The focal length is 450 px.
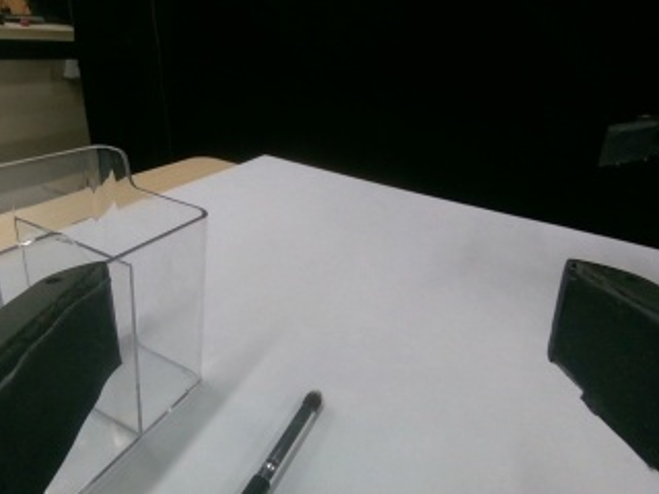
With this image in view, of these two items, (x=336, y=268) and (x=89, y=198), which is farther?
(x=336, y=268)

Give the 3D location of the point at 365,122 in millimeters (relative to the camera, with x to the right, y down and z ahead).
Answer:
(88, -315, 1144)

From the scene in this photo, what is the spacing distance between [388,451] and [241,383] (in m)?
0.072

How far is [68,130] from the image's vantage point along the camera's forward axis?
5.076 ft

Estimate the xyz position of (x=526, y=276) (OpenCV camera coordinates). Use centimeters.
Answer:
(15.1, 2.3, 36.1)

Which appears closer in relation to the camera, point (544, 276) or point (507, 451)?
point (507, 451)

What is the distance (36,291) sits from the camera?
7.1 cm

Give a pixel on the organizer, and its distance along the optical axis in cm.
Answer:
(60,256), 10.3 cm

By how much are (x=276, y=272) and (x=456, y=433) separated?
0.500 ft

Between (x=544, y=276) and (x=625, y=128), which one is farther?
(x=544, y=276)

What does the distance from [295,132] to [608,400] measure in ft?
4.031

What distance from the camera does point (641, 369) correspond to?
2.69 inches

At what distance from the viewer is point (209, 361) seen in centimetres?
22.0

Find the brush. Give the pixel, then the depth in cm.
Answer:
(285, 445), 17.6 cm

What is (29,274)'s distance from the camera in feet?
0.337

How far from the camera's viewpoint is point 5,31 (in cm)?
119.5

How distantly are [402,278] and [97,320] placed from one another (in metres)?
0.267

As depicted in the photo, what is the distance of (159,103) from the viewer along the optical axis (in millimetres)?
1345

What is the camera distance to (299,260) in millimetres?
328
